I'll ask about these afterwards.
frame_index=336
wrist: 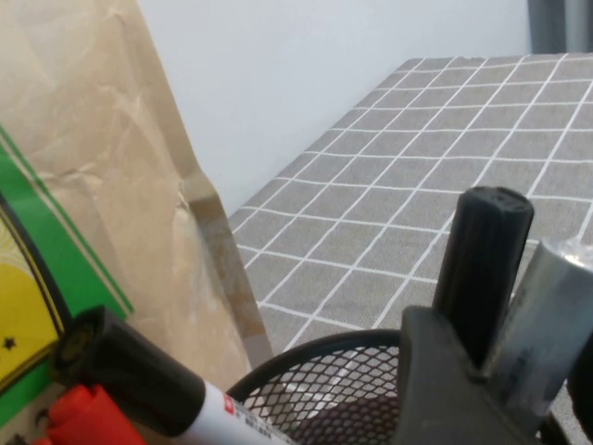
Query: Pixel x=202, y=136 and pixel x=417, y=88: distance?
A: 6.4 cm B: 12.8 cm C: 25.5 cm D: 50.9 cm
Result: C: 25.5 cm
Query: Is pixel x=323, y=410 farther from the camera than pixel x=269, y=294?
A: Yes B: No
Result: B: No
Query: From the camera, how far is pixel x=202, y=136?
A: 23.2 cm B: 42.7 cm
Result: B: 42.7 cm
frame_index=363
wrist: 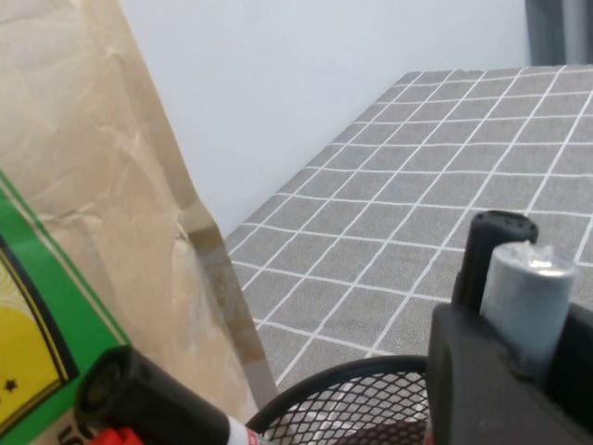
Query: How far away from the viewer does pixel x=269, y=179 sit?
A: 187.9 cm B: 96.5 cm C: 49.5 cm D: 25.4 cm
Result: C: 49.5 cm
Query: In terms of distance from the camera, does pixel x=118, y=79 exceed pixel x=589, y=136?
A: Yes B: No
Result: B: No
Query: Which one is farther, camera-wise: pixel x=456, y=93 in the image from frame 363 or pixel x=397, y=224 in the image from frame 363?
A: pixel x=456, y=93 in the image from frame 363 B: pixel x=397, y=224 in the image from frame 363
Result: A: pixel x=456, y=93 in the image from frame 363
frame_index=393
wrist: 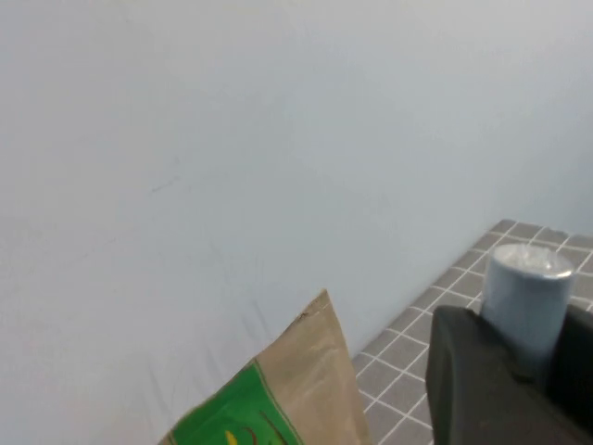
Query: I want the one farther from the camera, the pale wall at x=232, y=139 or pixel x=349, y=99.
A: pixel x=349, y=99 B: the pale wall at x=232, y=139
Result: A: pixel x=349, y=99
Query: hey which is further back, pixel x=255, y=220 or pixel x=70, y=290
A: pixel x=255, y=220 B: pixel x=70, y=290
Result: A: pixel x=255, y=220
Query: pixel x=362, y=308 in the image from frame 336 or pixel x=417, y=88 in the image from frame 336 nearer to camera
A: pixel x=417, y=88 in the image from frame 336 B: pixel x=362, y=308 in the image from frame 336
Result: B: pixel x=362, y=308 in the image from frame 336
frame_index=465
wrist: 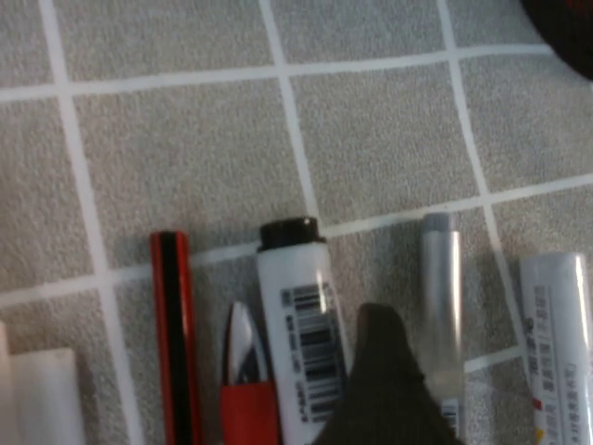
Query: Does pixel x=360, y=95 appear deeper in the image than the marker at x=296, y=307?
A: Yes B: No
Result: A: Yes
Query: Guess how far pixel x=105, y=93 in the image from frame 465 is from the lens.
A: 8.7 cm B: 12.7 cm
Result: B: 12.7 cm
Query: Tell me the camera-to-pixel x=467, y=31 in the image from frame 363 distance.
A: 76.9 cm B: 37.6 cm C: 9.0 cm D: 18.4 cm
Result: A: 76.9 cm
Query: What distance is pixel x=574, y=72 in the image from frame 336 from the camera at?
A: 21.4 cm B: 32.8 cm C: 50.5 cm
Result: C: 50.5 cm
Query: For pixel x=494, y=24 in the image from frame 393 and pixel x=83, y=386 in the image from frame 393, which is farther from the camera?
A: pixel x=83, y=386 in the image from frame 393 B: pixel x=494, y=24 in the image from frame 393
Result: B: pixel x=494, y=24 in the image from frame 393
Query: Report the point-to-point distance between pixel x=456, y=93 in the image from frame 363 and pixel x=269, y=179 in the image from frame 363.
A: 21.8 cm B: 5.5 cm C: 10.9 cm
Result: A: 21.8 cm
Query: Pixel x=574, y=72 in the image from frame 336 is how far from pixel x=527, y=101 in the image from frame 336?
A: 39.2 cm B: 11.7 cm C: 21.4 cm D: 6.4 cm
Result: D: 6.4 cm
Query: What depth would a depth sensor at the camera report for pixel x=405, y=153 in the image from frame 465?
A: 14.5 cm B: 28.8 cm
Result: A: 14.5 cm
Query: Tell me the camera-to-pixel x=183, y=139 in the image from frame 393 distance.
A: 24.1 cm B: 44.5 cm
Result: B: 44.5 cm
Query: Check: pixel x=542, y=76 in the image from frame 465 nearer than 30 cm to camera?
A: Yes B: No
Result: A: Yes
